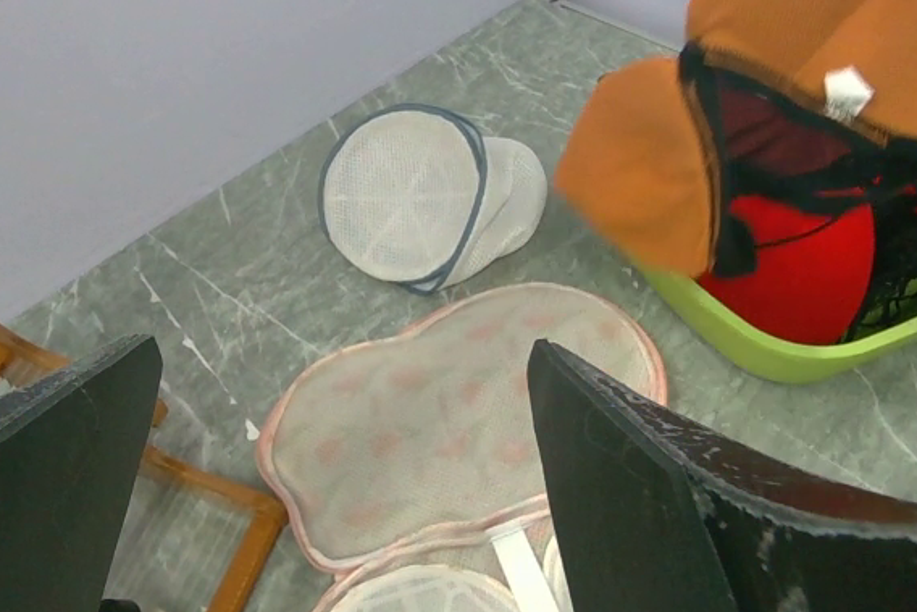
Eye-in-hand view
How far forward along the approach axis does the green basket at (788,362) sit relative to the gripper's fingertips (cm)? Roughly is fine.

about 16 cm

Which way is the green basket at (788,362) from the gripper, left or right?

right

